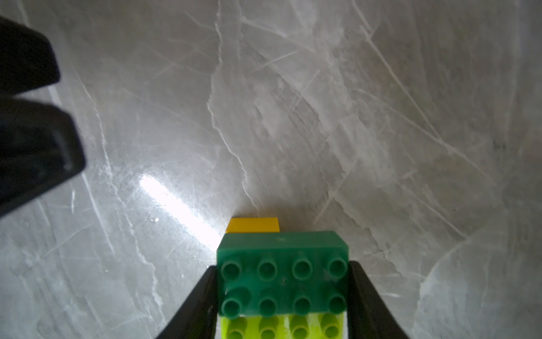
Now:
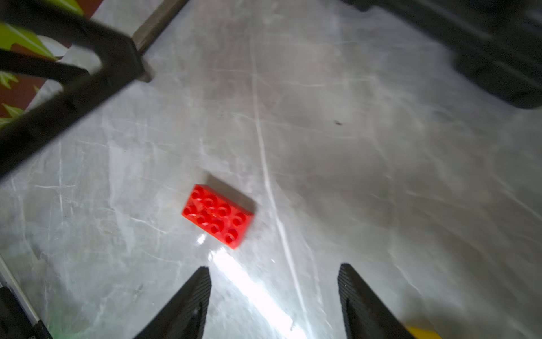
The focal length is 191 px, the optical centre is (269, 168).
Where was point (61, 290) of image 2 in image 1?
out of view
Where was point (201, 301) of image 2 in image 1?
on the gripper
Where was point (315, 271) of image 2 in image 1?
[103, 133]
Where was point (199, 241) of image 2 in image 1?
out of view
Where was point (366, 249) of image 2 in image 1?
[176, 103]
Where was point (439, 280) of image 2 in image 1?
[264, 145]
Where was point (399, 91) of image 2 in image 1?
out of view
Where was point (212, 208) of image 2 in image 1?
out of view
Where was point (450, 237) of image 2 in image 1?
[287, 91]
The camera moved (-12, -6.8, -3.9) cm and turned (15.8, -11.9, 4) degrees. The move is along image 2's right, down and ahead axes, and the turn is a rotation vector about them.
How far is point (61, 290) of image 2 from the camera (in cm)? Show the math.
Same point in image 1: out of view, so can't triangulate
Depth ~ 22.1 cm
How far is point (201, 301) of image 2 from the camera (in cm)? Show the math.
Same point in image 1: it moves with the camera, so can't triangulate
Depth ~ 8.4 cm
